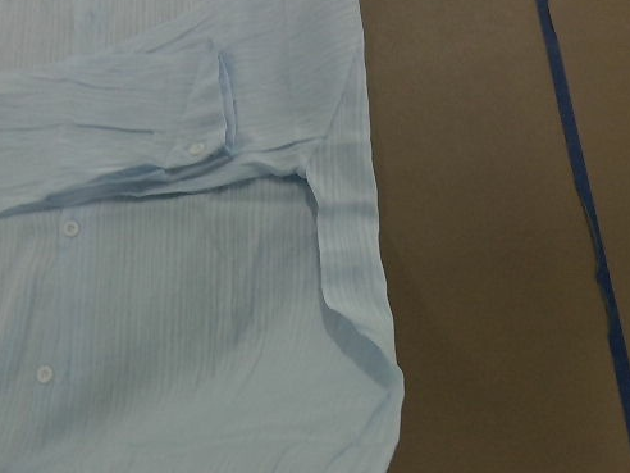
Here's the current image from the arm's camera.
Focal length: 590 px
Could you check which is nearer to the camera, the surface at 453,159 or the surface at 452,456?
[A] the surface at 452,456 [B] the surface at 453,159
Answer: [A]
i need the depth for the surface at 153,446
[A] 1683 mm [B] 783 mm [C] 169 mm [D] 364 mm
Answer: [D]
Can you tell how far the surface at 275,471 is from the camera?
[A] 170 mm [B] 338 mm
Answer: [B]
Guess how far the surface at 598,100 is from the lens.
[A] 847 mm [B] 443 mm
Answer: [B]
Is the surface at 282,174 less than 600 mm from the camera?
[A] Yes [B] No
Answer: [A]
Camera-to-surface at 512,268 range?
[A] 410 mm [B] 724 mm
Answer: [A]
